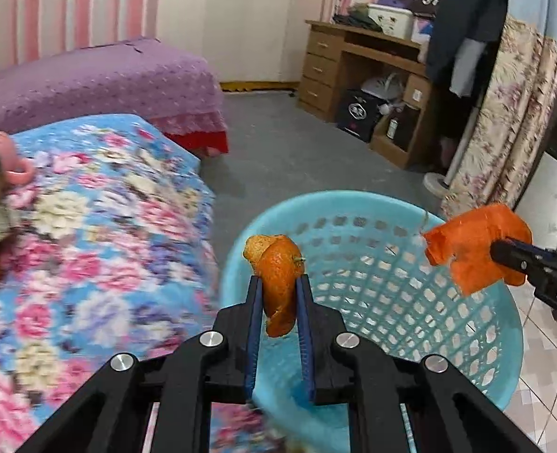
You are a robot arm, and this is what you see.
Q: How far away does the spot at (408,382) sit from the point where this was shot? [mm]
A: approx. 64 mm
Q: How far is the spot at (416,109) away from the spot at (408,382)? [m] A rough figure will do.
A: approx. 1.67 m
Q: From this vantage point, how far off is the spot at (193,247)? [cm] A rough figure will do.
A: approx. 24 cm
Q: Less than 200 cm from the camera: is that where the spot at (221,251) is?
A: yep
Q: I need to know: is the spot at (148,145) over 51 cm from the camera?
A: nope
